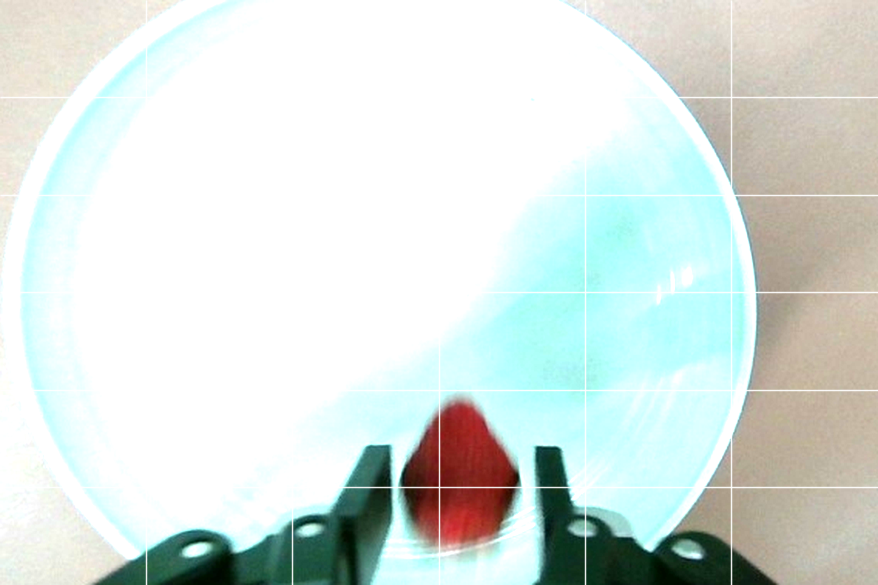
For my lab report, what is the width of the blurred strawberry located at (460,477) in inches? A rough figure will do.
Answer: 1 inch.
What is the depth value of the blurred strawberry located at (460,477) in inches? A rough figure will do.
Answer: 6 inches.
